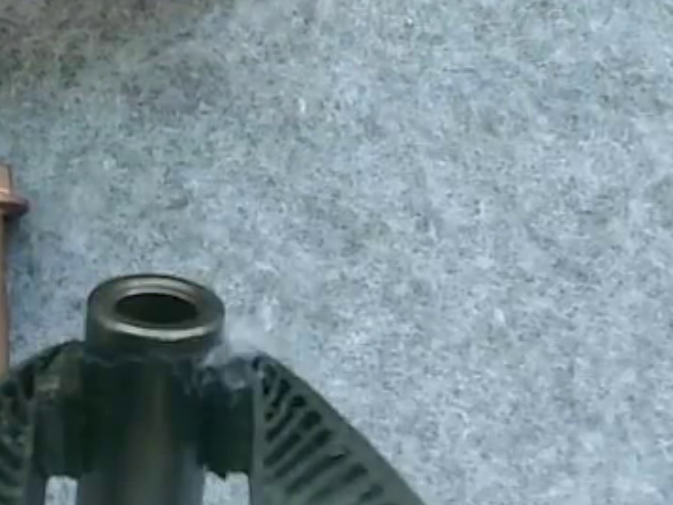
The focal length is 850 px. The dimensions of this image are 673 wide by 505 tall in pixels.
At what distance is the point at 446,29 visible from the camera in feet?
0.66

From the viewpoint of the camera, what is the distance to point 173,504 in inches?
4.59

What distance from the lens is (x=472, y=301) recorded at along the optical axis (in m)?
0.19

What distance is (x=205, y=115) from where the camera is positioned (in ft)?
0.62

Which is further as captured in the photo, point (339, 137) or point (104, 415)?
point (339, 137)

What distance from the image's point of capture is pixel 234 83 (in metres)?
0.19

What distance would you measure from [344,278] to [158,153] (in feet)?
0.16

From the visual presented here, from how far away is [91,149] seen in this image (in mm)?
182

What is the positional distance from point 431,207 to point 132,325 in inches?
3.82

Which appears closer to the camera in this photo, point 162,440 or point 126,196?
point 162,440

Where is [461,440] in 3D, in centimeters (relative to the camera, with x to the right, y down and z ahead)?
(2.5, 3.8, 18.3)

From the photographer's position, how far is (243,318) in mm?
180

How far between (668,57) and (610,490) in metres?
0.10

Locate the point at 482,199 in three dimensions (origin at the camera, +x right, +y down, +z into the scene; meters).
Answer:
(0.032, -0.012, 0.194)

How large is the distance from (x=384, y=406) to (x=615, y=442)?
48 millimetres

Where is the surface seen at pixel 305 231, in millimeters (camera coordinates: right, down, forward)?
(-7, -4, 186)

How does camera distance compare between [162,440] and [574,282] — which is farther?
[574,282]

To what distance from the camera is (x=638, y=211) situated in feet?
0.65

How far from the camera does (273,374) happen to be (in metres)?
0.12

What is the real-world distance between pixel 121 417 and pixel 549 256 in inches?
4.45

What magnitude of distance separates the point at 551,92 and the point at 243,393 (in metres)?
0.12

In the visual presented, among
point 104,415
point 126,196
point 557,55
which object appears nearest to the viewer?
point 104,415

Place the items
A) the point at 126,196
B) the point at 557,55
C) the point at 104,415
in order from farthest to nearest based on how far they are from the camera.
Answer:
1. the point at 557,55
2. the point at 126,196
3. the point at 104,415
